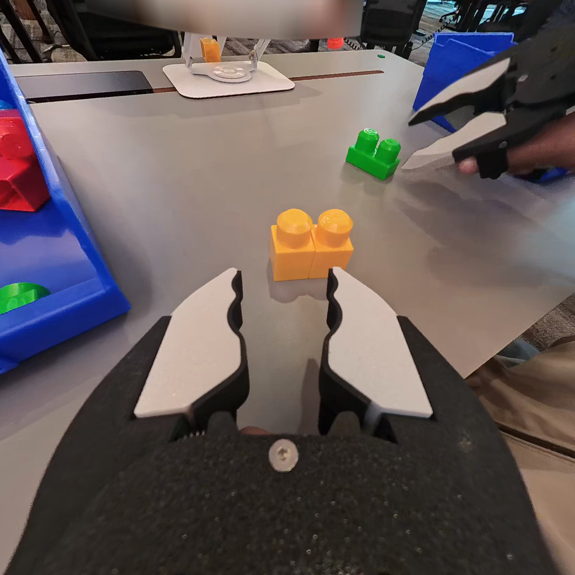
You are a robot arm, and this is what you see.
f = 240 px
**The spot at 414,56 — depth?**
347.7cm.

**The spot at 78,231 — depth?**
11.8cm.

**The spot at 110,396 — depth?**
6.4cm.

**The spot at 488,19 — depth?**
331.1cm.

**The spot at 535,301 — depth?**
22.8cm.

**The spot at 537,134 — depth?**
21.5cm.

